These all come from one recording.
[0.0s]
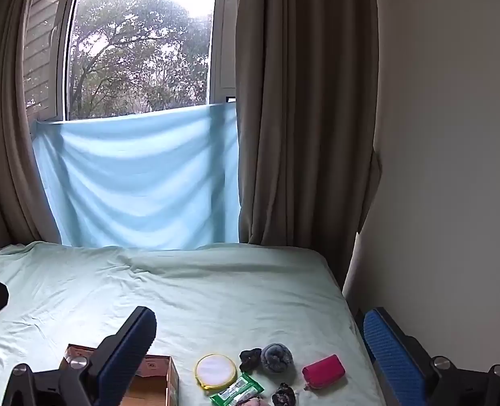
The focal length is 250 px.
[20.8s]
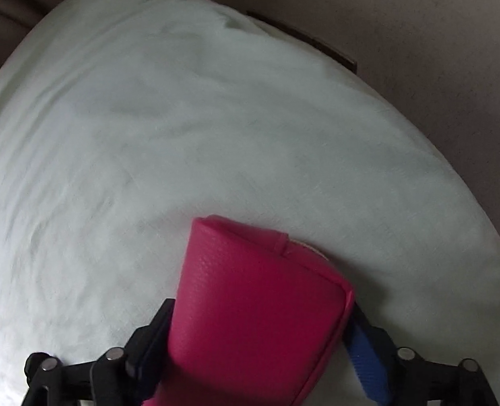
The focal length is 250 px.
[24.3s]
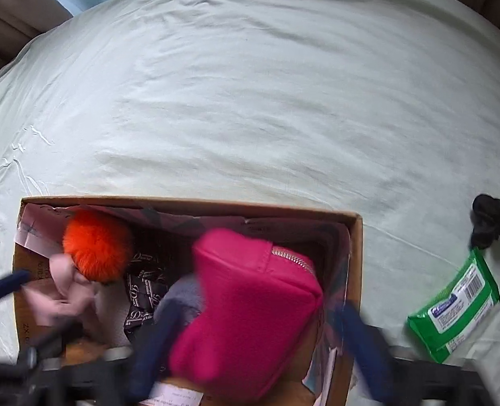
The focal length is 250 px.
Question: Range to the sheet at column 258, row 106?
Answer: I'd estimate 266 mm.

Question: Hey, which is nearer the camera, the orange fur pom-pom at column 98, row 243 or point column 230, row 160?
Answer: The orange fur pom-pom at column 98, row 243 sits closer.

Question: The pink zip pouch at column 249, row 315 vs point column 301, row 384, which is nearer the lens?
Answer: Should be the pink zip pouch at column 249, row 315.

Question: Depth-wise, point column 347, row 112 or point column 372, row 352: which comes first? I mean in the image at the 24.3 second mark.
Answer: Point column 372, row 352 is closer to the camera.

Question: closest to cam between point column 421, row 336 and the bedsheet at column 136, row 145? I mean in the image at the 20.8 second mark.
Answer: I'd say point column 421, row 336.

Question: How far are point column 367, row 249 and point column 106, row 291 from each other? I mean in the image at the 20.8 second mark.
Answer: approx 151 mm

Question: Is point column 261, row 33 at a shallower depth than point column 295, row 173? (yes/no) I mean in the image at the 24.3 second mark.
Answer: No.

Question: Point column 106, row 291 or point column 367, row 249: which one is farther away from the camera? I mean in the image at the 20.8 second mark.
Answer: I'd go with point column 106, row 291.

